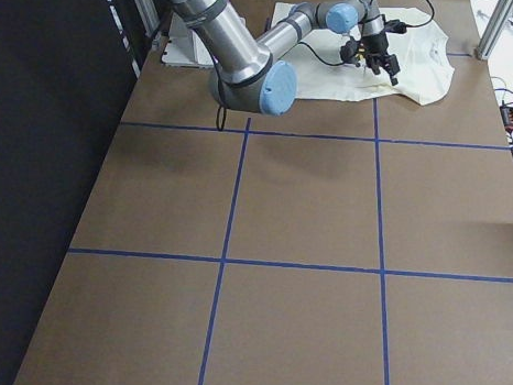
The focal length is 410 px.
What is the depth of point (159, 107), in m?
1.305
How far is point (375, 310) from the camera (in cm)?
95.4
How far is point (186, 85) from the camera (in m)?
1.366
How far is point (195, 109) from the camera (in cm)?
130.4
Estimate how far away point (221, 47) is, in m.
0.759
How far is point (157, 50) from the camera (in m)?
1.453
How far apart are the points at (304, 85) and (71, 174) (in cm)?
74.0
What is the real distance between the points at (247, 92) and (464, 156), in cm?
71.5
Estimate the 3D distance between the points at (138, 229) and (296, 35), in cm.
66.6
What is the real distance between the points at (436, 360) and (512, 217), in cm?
43.5
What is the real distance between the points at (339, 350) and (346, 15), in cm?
81.7
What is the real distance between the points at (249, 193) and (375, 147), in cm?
39.9
